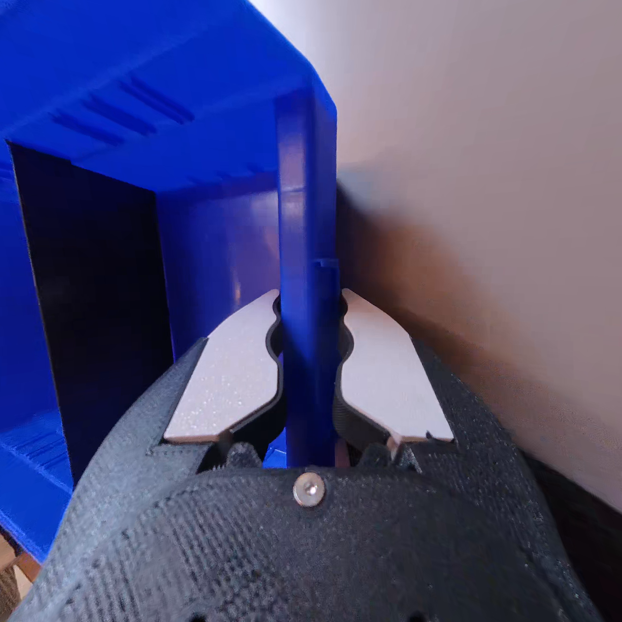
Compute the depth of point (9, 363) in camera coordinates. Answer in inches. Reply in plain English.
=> About 9.0 inches from the camera.
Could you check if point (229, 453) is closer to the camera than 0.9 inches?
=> no
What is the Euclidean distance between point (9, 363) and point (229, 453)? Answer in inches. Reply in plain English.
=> It's about 11.8 inches.
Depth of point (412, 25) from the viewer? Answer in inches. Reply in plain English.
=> It's 4.5 inches away.
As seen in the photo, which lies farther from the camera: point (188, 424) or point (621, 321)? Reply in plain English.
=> The more distant is point (621, 321).
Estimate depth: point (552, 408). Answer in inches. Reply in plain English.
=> It's about 4.5 inches away.
